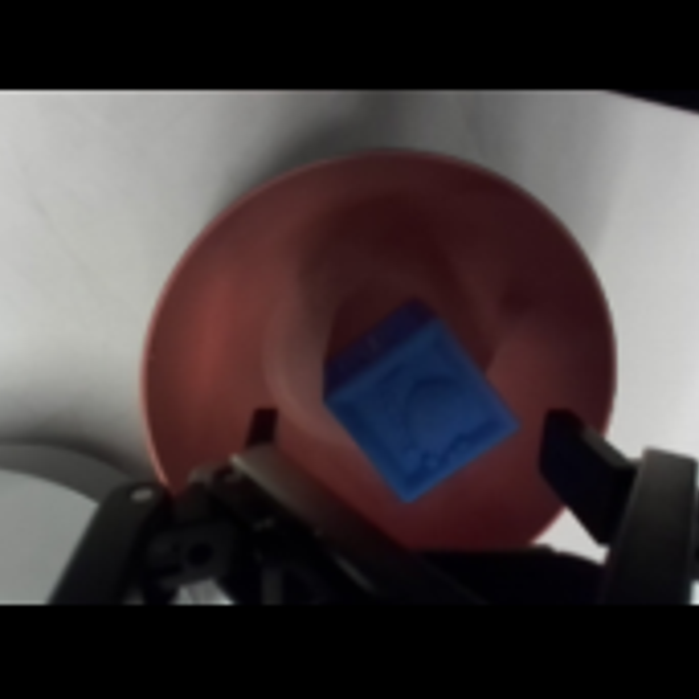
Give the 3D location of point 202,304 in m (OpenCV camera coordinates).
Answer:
(-0.059, -0.018, 0.193)

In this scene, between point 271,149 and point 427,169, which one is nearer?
point 427,169

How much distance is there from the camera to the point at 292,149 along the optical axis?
216 millimetres

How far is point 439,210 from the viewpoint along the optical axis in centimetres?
20.7

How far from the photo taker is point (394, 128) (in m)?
0.219

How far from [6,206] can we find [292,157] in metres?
0.127

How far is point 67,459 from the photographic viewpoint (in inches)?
7.87

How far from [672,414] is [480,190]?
0.174 meters

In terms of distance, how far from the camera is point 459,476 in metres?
0.240

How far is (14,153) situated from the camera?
20.2 cm

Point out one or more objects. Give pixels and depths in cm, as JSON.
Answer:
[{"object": "blue cube", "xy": [418, 402], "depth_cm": 18.7}, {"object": "pink bowl", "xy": [222, 329], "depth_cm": 21.2}]

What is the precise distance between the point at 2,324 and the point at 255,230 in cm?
13.1

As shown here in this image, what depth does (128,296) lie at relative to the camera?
0.221 m

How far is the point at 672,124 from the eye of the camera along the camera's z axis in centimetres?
23.5

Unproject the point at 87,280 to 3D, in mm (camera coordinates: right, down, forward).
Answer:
(-119, -32, 217)

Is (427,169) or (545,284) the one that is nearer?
(427,169)

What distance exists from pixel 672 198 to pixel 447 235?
4.40 inches

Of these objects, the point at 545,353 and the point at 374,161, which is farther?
the point at 545,353
